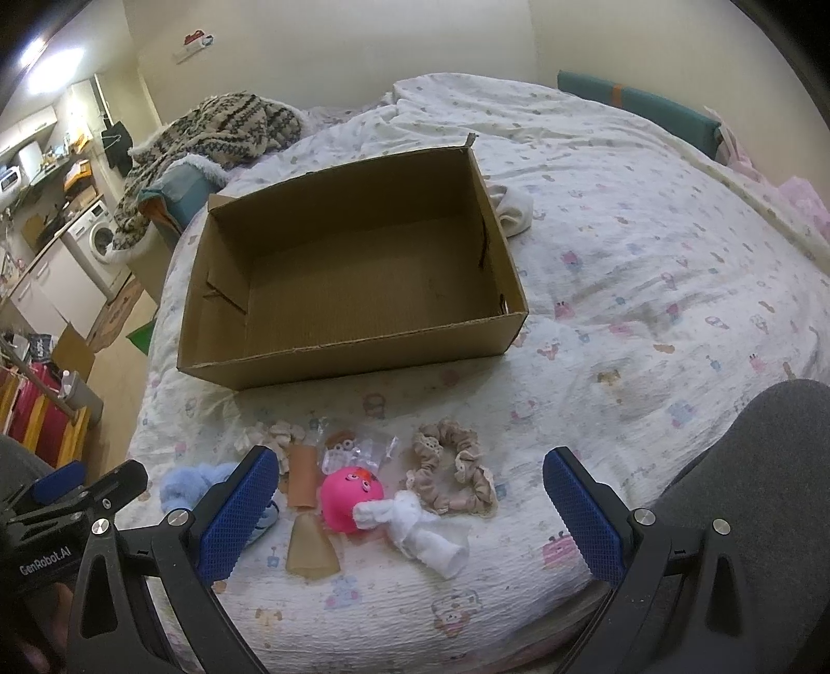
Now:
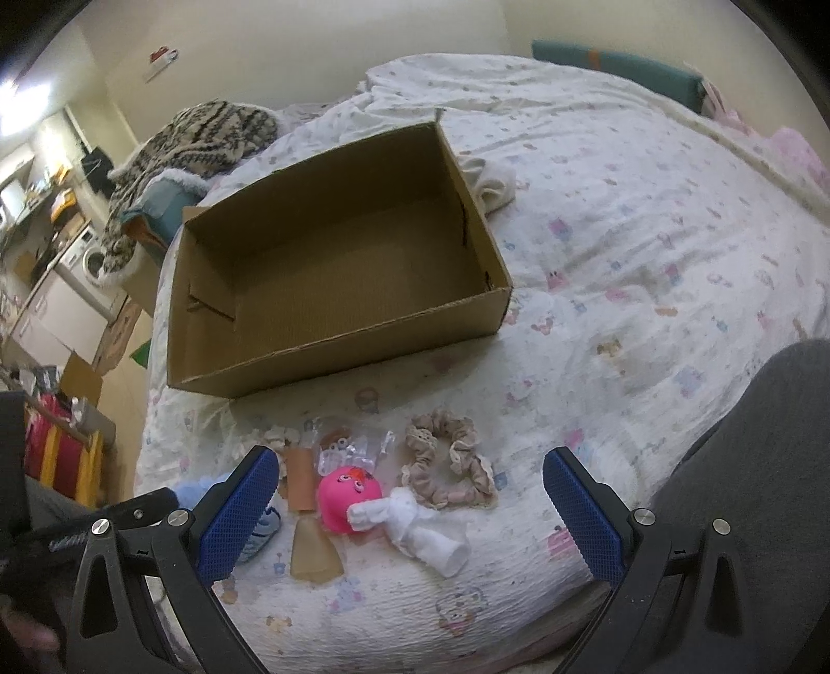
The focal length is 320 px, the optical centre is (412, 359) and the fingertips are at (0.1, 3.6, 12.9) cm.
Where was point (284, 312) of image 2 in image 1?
[297, 312]
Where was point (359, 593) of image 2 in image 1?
[355, 591]
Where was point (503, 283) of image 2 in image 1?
[520, 308]
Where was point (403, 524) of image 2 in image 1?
[407, 525]
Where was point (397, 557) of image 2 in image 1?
[396, 558]
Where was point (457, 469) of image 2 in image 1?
[461, 477]
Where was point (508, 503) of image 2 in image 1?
[507, 513]
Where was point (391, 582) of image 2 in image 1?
[390, 582]
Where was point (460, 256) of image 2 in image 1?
[475, 277]
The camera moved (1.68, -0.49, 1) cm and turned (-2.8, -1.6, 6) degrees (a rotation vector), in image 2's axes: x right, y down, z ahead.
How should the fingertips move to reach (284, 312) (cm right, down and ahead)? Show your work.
Same point in image 1: (297, 312)
Lens distortion: too large to triangulate
Estimated depth ≈ 32.0 cm
Right of the camera ≈ -13.7 cm
Down from the camera ≈ -5.0 cm
From the fingertips = (right, down, depth) - fingertips = (-13.7, -5.0, 32.0) - (0.1, 3.6, 12.9) = (-13.8, -8.6, 19.1) cm
Is that point where the fingertips would close? no
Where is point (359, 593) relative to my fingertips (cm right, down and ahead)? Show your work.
Same point in image 1: (355, 591)
Lens distortion: too large to triangulate
Estimated depth ≈ 15.7 cm
Right of the camera ≈ -3.3 cm
Down from the camera ≈ 14.5 cm
From the fingertips = (right, down, depth) - fingertips = (-3.3, 14.5, 15.7) - (0.1, 3.6, 12.9) = (-3.4, 10.9, 2.8) cm
Is that point where the fingertips would close? no
